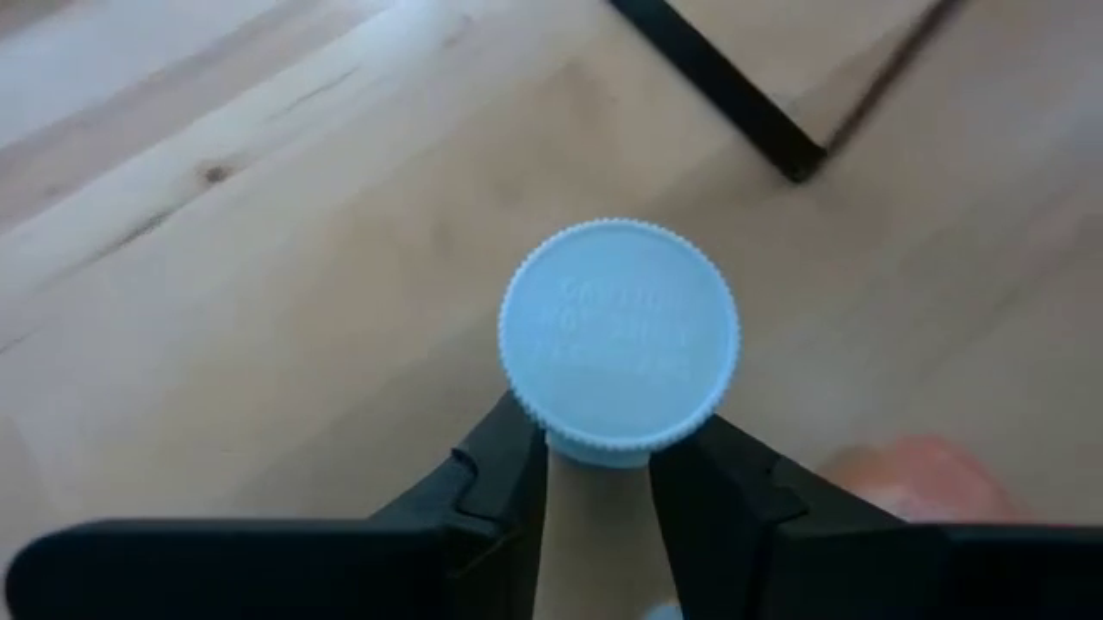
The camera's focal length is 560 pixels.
How much jaw opening does the small medicine bottle at pixel (616,338) require?
Answer:
~3 centimetres
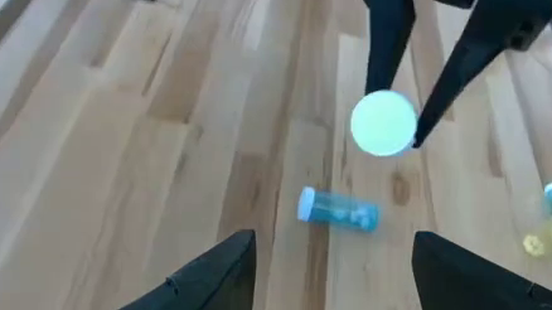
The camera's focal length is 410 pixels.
How much jaw opening does the cap at pixel (385,125) require?
Answer:
~3 centimetres
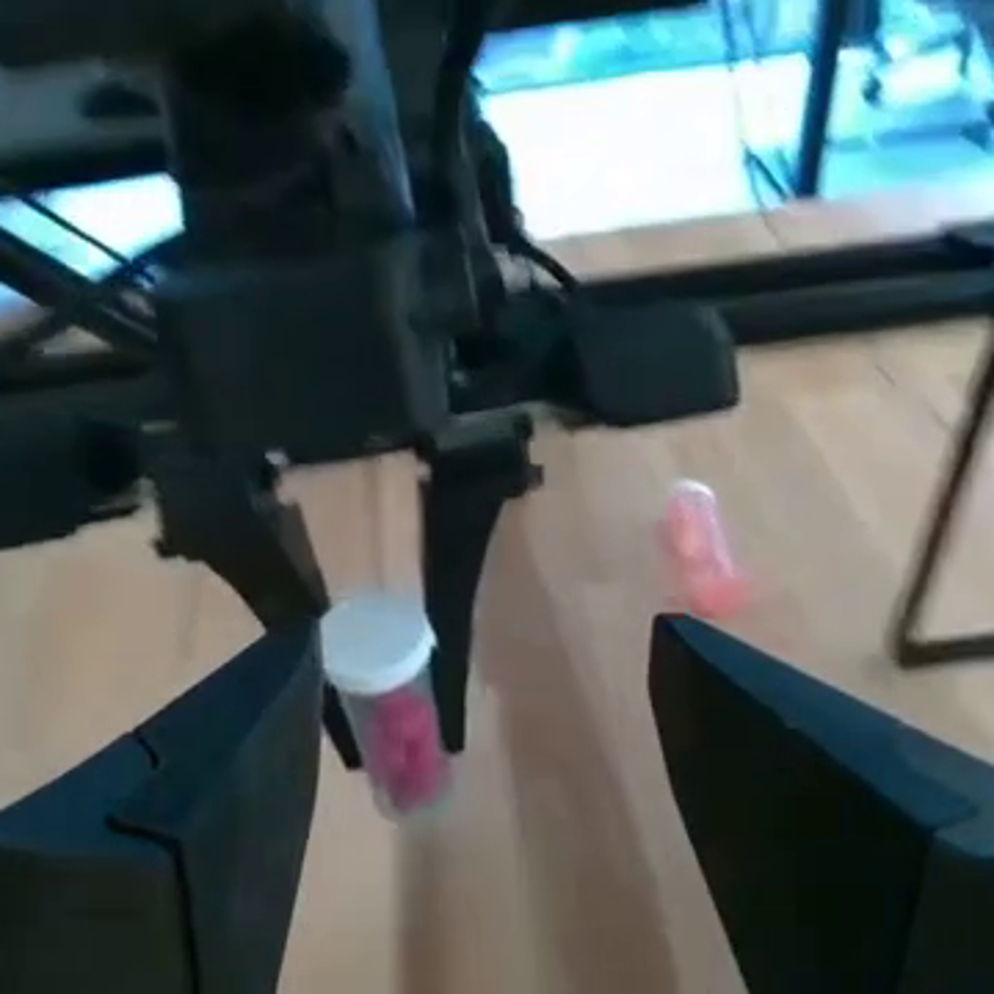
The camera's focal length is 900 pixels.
How much jaw opening does the pink bottle at pixel (393,699) require?
Answer:
~2 centimetres
